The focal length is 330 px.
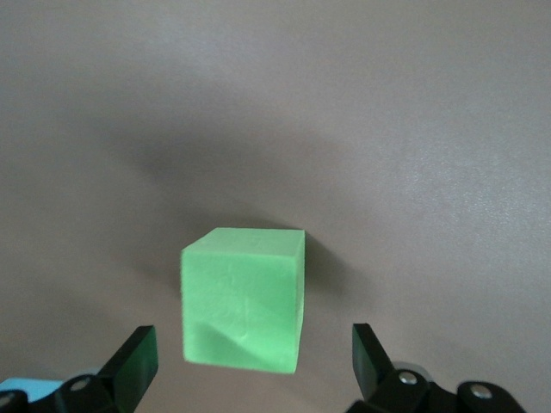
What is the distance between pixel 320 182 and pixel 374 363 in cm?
11.3

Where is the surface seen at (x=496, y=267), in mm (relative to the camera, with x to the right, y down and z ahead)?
(128, 35, 194)

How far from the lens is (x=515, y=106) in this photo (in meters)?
0.180

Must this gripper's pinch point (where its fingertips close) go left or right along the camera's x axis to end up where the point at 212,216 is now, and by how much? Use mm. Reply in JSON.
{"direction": "left", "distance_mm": 32}

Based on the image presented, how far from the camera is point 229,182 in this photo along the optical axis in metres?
0.214

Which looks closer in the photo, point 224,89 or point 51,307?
point 224,89

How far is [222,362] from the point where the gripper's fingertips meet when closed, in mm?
24

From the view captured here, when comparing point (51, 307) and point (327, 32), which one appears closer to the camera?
point (327, 32)

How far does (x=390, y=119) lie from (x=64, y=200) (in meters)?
0.227

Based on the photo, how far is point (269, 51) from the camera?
0.650 ft

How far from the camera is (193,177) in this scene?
0.218m

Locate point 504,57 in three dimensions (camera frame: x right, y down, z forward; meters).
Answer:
(0.122, -0.081, 0.178)

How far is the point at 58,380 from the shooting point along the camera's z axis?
26.1 centimetres

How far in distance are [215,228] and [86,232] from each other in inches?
3.90

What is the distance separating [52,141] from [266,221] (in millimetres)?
160

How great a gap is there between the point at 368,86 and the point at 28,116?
230 millimetres

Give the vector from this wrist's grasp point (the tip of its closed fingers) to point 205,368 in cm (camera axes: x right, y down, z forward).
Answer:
(-4.1, 5.5, 7.3)

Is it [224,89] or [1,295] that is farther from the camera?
[1,295]

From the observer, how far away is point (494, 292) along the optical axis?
0.196 m

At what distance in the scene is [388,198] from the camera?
0.199m

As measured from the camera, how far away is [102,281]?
0.792 ft

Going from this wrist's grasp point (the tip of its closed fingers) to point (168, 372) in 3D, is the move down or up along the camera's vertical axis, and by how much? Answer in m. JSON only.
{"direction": "down", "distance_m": 0.062}

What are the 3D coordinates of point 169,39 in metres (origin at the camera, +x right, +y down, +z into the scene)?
(-0.068, -0.106, 0.207)

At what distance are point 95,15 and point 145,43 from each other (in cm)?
3.9

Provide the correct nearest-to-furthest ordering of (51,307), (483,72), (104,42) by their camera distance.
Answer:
(483,72) < (104,42) < (51,307)

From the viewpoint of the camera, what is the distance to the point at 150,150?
22.0cm

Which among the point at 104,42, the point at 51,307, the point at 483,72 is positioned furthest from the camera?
the point at 51,307
